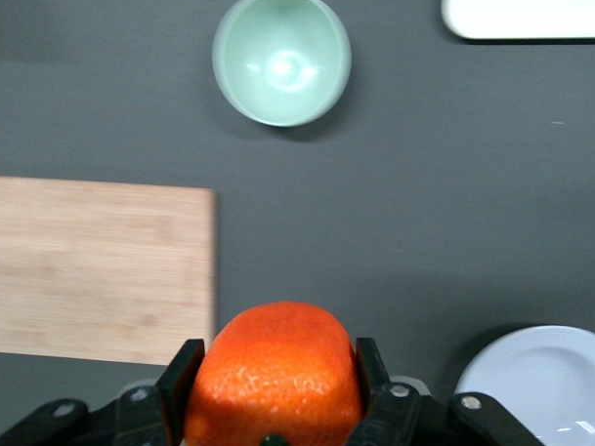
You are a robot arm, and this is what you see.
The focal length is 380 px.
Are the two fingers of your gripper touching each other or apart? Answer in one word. Apart.
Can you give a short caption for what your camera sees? An orange sits between two black gripper fingers above a grey surface with a wooden board, a bowl and a white plate.
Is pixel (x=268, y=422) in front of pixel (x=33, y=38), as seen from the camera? yes
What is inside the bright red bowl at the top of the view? The bowl at the top is pale green, not red, and it looks empty.
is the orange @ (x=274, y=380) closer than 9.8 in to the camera yes
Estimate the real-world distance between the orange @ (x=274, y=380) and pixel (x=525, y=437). 2.7 in
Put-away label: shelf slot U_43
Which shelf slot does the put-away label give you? Slot U_43.
